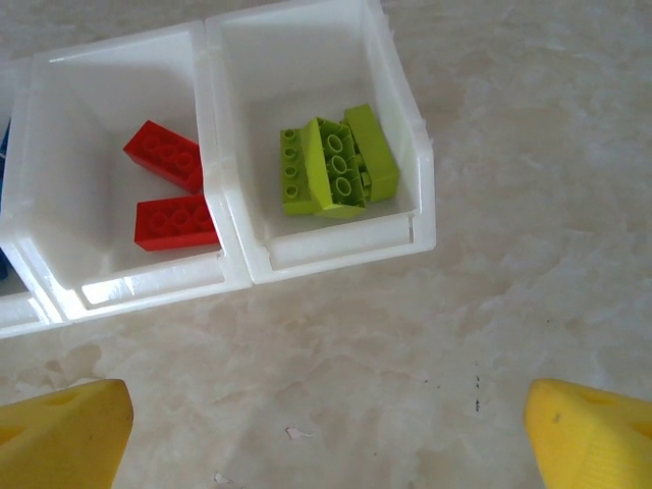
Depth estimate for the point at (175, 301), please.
25.9 cm
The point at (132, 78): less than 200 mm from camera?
nope
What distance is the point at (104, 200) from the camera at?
30.9 cm
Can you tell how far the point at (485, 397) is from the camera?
24.8 cm
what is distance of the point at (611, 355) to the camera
25.1 cm
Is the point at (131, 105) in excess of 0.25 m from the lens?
yep
